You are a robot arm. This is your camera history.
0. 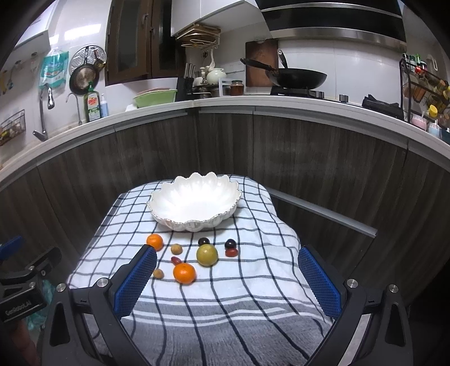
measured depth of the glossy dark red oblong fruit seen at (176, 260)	13.9 inches
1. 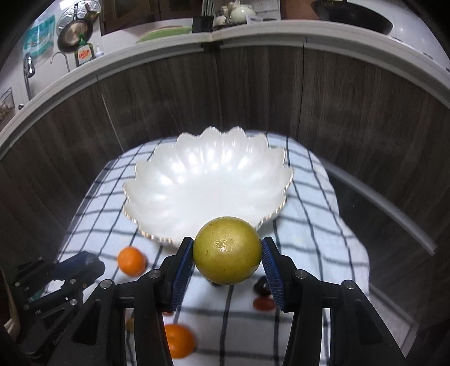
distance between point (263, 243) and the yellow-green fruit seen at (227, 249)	1.0 inches
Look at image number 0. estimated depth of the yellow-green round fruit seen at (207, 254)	13.5 inches
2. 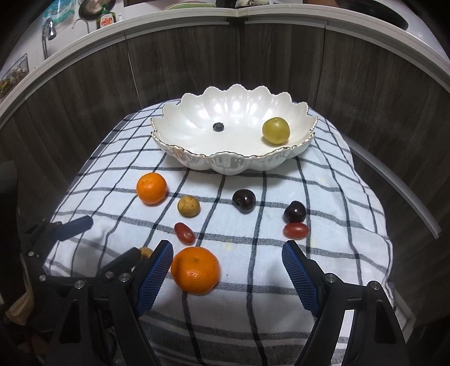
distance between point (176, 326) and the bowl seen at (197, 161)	7.3 inches
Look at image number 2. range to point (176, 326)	4.9 inches
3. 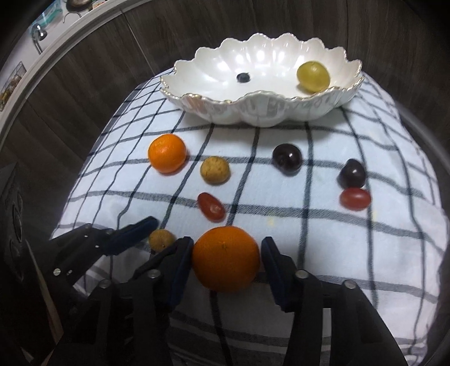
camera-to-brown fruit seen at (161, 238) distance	5.2 inches
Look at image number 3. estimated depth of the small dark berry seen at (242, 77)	9.4 inches
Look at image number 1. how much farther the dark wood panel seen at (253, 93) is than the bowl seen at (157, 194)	7.6 inches
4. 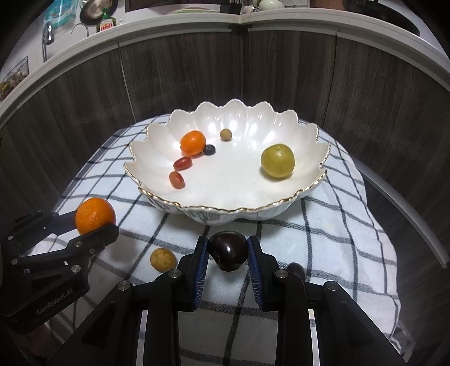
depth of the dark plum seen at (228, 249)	4.2 inches
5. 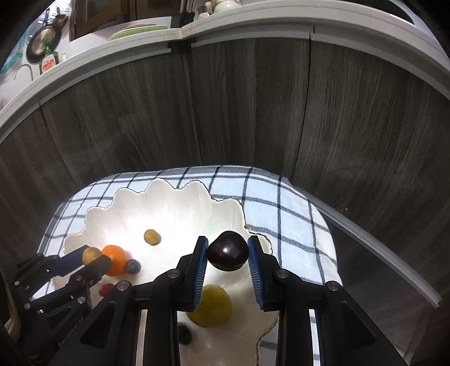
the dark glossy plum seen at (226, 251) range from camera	4.2 inches
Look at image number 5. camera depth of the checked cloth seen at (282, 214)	10.1 inches
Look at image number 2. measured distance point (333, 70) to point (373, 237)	17.5 inches
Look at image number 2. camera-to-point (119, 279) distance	2.7 inches
